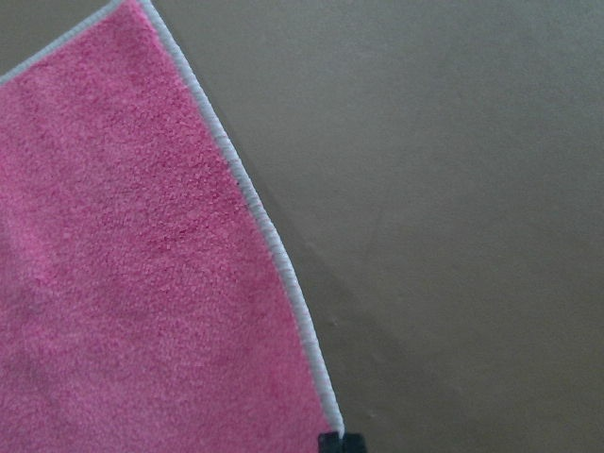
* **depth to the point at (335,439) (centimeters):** 16.1
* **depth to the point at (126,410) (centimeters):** 19.4
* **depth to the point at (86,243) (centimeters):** 20.5
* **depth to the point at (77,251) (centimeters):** 20.5
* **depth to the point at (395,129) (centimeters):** 18.9
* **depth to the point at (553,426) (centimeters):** 16.9
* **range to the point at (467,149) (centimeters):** 18.4
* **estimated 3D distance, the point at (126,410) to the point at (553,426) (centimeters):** 17.7
